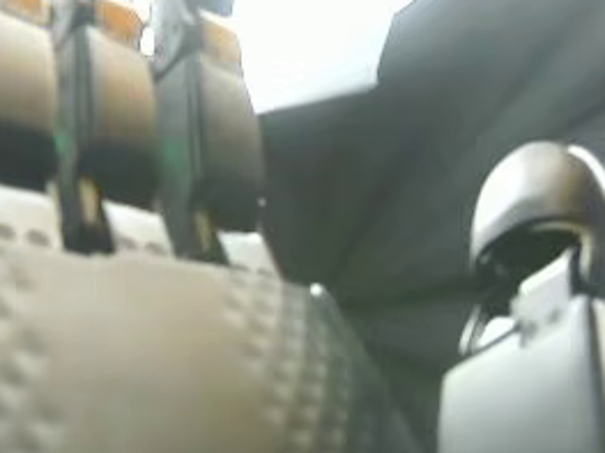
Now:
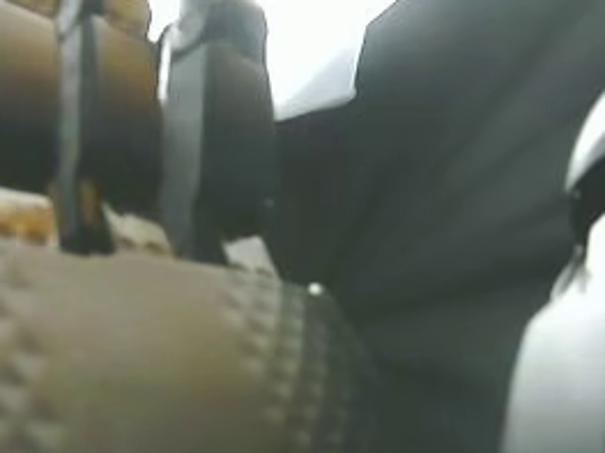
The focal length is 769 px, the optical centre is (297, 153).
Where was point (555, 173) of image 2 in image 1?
hidden
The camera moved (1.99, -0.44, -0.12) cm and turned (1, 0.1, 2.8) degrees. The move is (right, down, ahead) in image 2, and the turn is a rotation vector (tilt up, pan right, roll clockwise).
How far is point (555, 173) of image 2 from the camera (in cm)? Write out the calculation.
In image 1: hidden, so can't triangulate
Depth by eye ~ 77.8 cm
